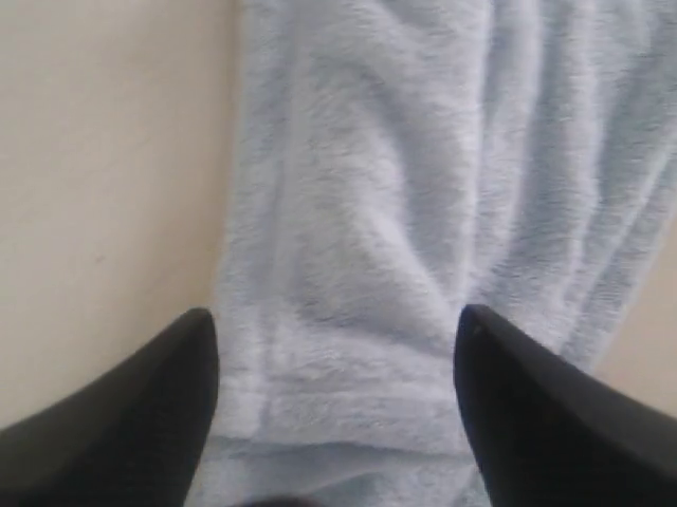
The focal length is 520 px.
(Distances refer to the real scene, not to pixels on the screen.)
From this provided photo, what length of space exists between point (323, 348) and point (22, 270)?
104mm

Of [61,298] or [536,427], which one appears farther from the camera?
[61,298]

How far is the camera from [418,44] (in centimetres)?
19.2

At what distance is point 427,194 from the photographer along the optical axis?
0.608ft

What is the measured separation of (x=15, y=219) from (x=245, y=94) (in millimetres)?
88

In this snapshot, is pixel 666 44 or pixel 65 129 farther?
pixel 666 44

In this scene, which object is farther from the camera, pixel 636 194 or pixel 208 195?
pixel 636 194

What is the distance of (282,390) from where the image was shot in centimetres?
18.8

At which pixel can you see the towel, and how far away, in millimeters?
[369,211], 181 millimeters

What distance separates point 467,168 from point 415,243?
3.3cm

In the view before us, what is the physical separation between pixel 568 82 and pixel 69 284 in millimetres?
218

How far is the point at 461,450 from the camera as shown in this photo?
0.724 ft

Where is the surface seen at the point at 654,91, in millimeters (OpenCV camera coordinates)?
(153, -67, 254)

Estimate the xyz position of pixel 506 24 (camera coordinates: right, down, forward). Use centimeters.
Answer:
(7.2, -8.7, 22.2)

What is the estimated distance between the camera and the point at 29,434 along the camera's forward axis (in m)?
0.066

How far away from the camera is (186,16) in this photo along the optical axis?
18.6 cm

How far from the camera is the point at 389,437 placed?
202 mm

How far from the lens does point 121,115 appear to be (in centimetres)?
18.1
